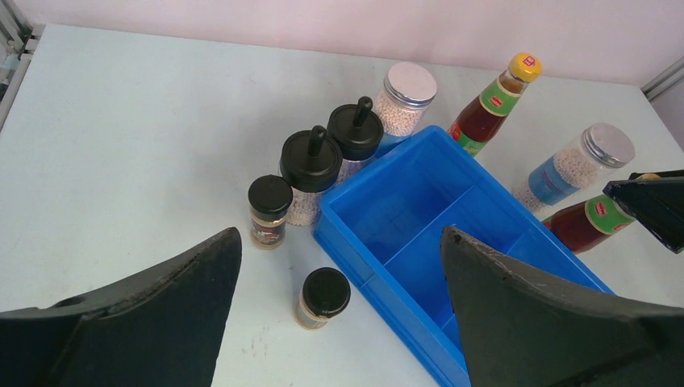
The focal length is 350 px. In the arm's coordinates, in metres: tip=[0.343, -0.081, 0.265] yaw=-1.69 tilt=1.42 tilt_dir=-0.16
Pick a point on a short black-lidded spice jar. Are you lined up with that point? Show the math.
Short black-lidded spice jar: pixel (323, 297)
Going straight down, the gripper lands at: (290, 332)
Offset right in the picture ≈ 0.017 m
Offset up in the picture ≈ 0.012 m
Picture right, in the arm's axes = (cos(yaw), sin(yaw)) = (cos(-1.69), sin(-1.69)) = (-0.119, -0.993)
Picture up, in the arm's axes = (-sin(yaw), cos(yaw)) = (0.993, -0.119)
Move = offset right × picture right + offset up × picture up = 0.017 × (-0.119, -0.993) + 0.012 × (0.993, -0.119) = (0.010, -0.018) m
New position = tip + move = (0.343, -0.081) + (0.010, -0.018) = (0.353, -0.099) m
Distance to move = √(0.010² + (-0.018)²) = 0.021 m
Lined up (within 0.02 m)? 0.021 ≥ 0.02, so no
